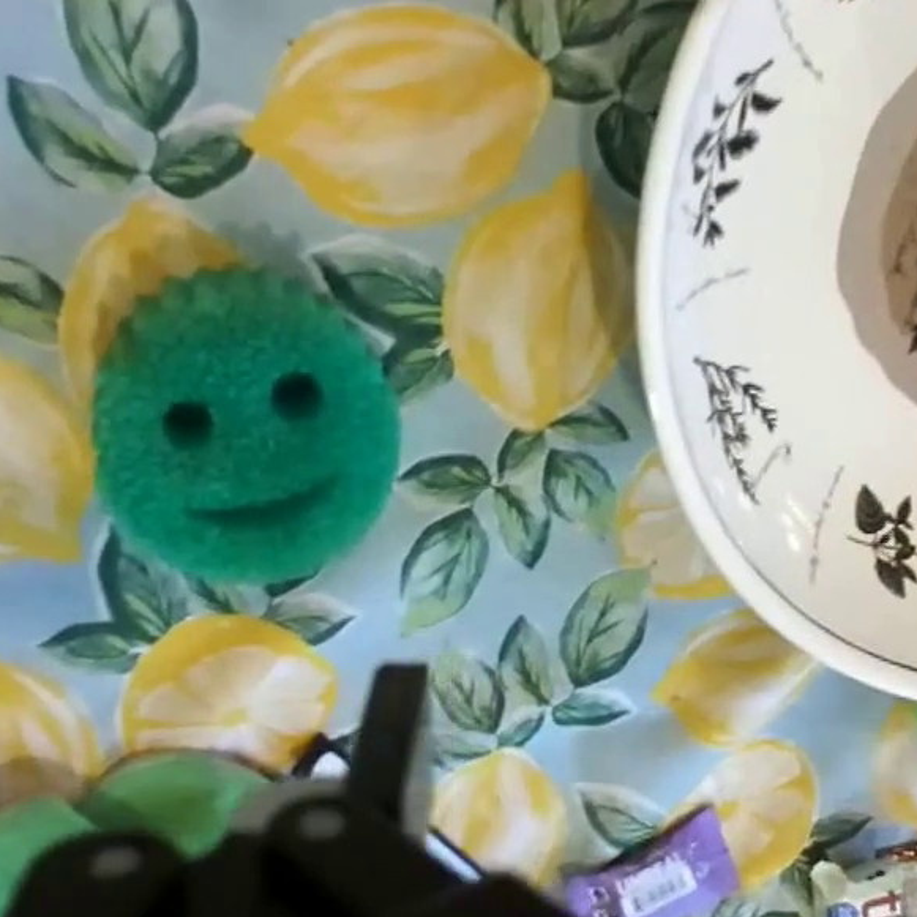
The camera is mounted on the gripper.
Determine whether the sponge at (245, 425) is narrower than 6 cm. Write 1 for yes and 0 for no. 0
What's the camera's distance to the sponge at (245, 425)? 35.7 cm
